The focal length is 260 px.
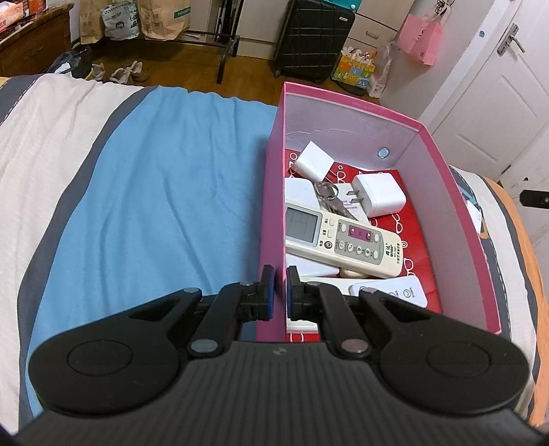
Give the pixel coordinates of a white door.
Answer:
(497, 92)

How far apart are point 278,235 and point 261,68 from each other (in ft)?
4.88

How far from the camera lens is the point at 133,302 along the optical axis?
20.0cm

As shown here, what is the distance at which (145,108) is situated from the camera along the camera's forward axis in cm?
34.1

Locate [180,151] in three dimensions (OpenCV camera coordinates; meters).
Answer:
(-0.126, -0.080, 0.310)

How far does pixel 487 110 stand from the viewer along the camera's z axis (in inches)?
39.50

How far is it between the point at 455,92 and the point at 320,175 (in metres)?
1.25

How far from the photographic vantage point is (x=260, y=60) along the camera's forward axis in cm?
142.5

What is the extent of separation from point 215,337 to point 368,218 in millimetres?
269

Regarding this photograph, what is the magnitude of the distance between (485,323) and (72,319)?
390 millimetres

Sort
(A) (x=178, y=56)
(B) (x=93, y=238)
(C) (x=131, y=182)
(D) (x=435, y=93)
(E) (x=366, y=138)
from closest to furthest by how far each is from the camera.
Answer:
(B) (x=93, y=238) < (C) (x=131, y=182) < (E) (x=366, y=138) < (D) (x=435, y=93) < (A) (x=178, y=56)

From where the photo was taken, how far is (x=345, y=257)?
23.5cm

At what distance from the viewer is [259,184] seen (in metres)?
0.31

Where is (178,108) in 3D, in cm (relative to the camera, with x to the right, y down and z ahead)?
(-15.5, -16.2, 35.7)

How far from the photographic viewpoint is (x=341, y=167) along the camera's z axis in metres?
0.34

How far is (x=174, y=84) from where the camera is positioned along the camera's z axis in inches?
42.66

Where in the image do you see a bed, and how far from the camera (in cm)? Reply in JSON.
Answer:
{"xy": [154, 178], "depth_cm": 27.7}

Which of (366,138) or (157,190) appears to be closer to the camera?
(157,190)

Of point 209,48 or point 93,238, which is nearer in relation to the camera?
point 93,238
